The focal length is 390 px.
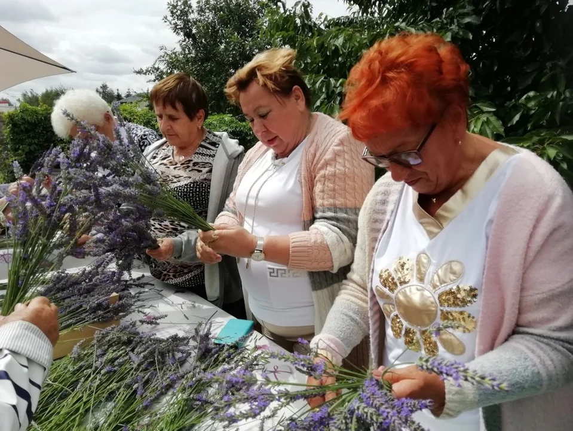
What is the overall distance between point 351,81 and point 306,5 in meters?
2.09

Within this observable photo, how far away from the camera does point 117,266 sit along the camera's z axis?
1583 millimetres

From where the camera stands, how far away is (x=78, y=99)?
2438mm

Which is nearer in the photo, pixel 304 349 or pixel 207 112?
pixel 304 349

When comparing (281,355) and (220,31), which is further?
(220,31)

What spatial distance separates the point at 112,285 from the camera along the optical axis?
64.9 inches

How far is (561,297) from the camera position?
0.83 m

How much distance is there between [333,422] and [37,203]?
116cm

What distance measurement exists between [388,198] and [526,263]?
436 mm

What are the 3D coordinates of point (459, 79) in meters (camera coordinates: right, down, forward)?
(0.42, -0.33, 0.95)

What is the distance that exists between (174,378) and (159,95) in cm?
153

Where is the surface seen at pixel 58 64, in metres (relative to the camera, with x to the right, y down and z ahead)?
(-2.59, -1.71, 4.47)

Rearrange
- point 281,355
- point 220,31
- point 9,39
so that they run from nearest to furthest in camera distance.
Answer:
point 281,355 < point 9,39 < point 220,31

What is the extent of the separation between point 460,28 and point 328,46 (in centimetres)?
80

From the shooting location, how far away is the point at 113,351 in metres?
1.43

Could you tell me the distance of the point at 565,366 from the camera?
84cm

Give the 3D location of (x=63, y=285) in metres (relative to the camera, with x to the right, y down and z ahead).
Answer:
(-0.81, 0.25, 1.42)

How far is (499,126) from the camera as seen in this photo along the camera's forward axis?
1.56 meters

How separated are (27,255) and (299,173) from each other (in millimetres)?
987

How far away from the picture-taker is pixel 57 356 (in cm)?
152

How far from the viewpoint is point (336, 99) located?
2424 mm

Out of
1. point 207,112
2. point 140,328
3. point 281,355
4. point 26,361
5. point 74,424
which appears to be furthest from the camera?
point 207,112

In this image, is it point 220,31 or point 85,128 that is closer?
point 85,128
